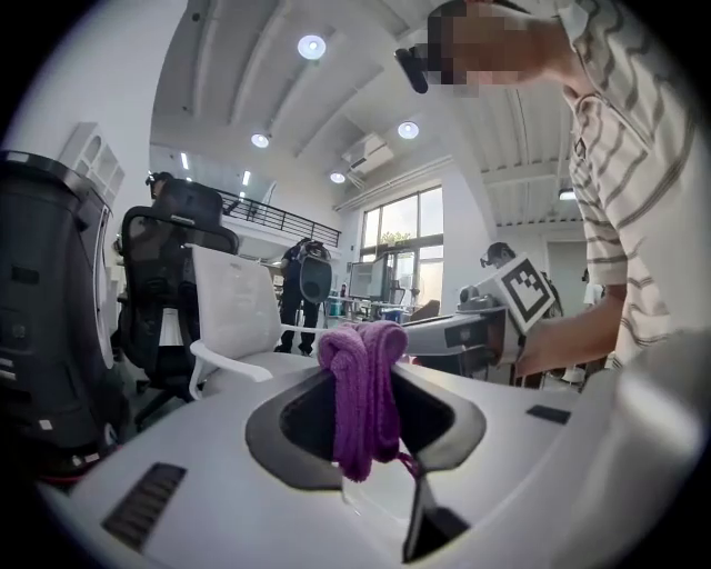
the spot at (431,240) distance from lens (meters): 4.4
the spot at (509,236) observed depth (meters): 2.7
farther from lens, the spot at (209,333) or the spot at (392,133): spot at (392,133)
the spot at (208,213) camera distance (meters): 0.5
